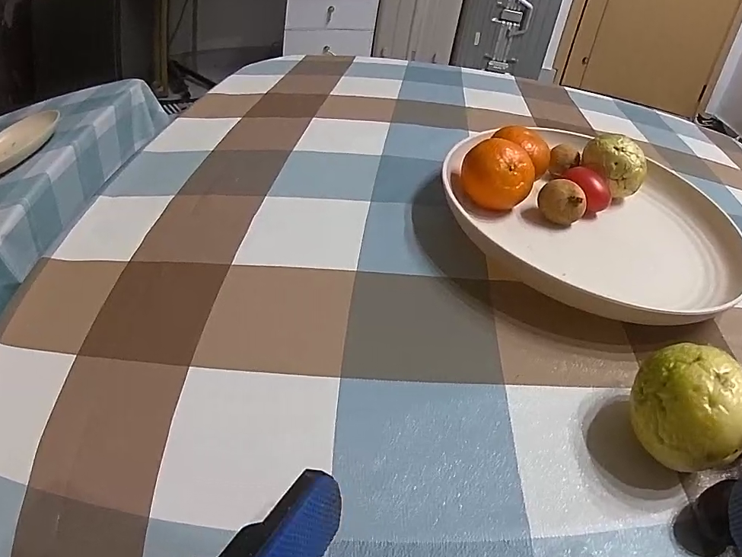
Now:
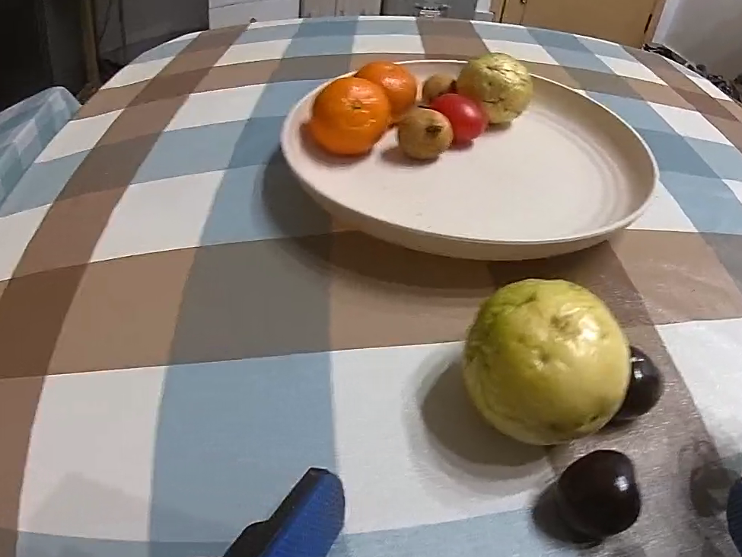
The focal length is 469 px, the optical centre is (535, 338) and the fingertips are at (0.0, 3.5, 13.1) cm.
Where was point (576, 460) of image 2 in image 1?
[711, 485]
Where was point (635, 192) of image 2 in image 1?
[734, 277]
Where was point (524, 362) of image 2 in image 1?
[697, 406]
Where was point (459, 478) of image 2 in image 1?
[618, 496]
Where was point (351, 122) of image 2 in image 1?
[505, 181]
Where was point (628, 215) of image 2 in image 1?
[734, 297]
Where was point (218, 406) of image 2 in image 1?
[401, 421]
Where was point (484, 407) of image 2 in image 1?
[651, 440]
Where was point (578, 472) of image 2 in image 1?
[711, 495]
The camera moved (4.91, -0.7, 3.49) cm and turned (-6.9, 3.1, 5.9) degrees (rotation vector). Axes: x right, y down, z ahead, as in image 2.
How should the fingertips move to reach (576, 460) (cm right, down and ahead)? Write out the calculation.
Match in image 1: (711, 485)
Lens distortion: too large to triangulate
Estimated depth ≈ 13.2 cm
Right of the camera = (x − centre x) × depth / focal length = (576 − 535) × 13.2 / 469 = 1.2 cm
Down from the camera = (y − centre y) × depth / focal length = (460 − 338) × 13.2 / 469 = 3.4 cm
From the fingertips = (right, down, depth) − fingertips = (1.2, 3.4, 13.2) − (0.0, 3.5, 13.1) = (1.2, -0.1, 0.1) cm
Between the fingers? yes
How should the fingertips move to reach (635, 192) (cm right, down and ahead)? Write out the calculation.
Match in image 1: (734, 277)
Lens distortion: too large to triangulate
Estimated depth ≈ 23.5 cm
Right of the camera ≈ 5.3 cm
Down from the camera ≈ -7.7 cm
From the fingertips = (right, down, depth) − fingertips = (5.3, -7.7, 23.5) − (0.0, 3.5, 13.1) = (5.3, -11.2, 10.4) cm
Between the fingers? no
